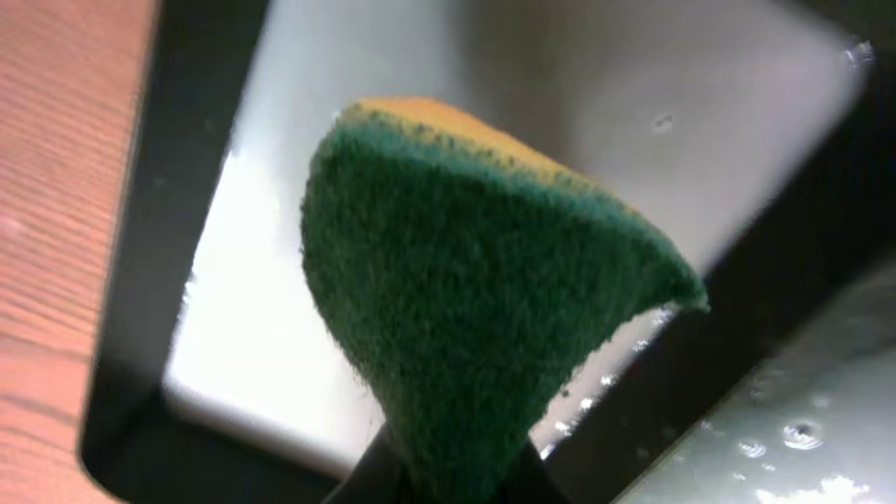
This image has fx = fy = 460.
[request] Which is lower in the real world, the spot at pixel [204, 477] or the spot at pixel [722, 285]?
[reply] The spot at pixel [722, 285].
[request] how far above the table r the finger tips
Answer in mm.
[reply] 83 millimetres.
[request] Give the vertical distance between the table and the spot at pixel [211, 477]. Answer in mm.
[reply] 19 millimetres.
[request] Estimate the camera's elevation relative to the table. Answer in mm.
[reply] 155 millimetres.
